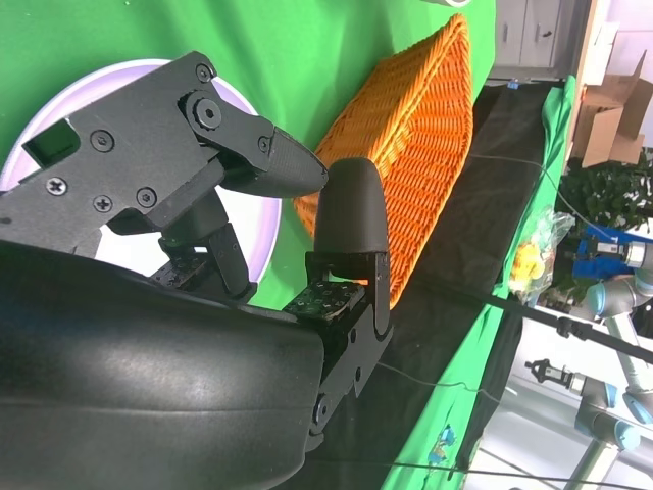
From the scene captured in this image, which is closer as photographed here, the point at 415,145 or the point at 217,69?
the point at 217,69

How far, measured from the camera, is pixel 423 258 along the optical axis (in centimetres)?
104.9

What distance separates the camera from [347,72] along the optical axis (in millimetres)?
404

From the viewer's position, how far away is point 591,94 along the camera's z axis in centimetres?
221.2

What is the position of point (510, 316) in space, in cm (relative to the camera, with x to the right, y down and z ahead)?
(54.3, 22.2, 119.6)

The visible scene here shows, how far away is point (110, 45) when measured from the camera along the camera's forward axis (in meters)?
0.21

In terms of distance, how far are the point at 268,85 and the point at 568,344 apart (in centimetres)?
159.0

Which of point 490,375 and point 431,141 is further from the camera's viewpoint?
point 490,375

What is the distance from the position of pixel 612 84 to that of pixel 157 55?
8.937 feet

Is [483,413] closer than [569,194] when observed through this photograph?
Yes

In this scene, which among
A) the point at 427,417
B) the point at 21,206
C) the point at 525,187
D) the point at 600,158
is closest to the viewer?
the point at 21,206

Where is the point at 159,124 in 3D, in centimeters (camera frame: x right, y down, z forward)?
(-4.4, -3.0, 10.0)

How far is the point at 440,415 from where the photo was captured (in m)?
0.86

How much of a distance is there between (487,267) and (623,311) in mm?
905

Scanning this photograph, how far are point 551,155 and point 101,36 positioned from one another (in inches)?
48.39

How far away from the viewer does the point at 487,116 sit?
1.25 metres

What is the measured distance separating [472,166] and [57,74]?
3.722 feet

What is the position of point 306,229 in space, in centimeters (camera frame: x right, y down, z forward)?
(-2.5, -1.5, 40.1)

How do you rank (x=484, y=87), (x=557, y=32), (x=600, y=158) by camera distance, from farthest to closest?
(x=600, y=158)
(x=557, y=32)
(x=484, y=87)

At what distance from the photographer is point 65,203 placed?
0.08 m

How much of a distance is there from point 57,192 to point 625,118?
9.572ft

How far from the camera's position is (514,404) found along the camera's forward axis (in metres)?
1.54

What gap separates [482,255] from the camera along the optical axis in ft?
3.32
